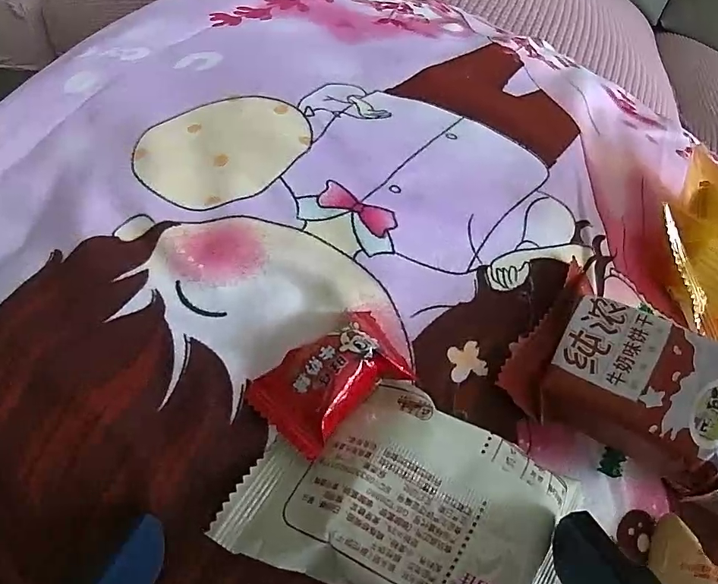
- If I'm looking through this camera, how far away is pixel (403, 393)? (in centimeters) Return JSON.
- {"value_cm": 11.9}
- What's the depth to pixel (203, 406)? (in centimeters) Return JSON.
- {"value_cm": 11.6}
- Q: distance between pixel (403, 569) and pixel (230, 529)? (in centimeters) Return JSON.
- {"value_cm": 4.4}
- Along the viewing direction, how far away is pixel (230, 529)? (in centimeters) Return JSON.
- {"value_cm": 10.2}
